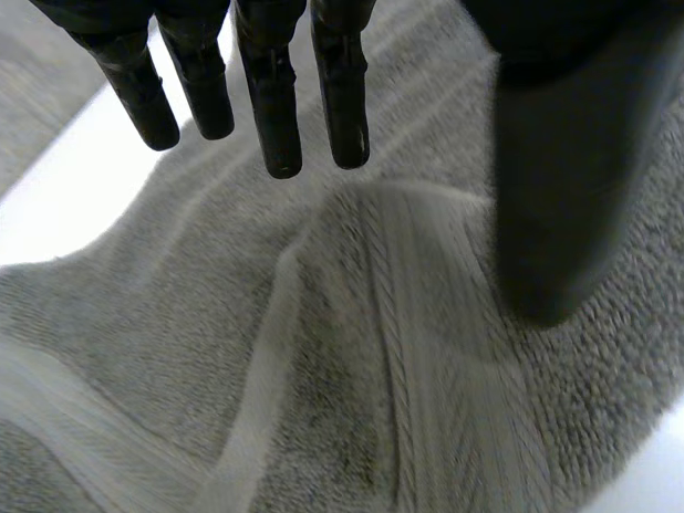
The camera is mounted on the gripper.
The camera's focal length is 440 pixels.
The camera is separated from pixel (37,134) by 569 mm.
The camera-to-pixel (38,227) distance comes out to 447 mm.
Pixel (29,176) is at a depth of 546 mm.
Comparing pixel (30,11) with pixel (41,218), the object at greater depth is pixel (30,11).
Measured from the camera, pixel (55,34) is 572 mm away.
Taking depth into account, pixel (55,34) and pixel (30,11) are 33 mm apart.
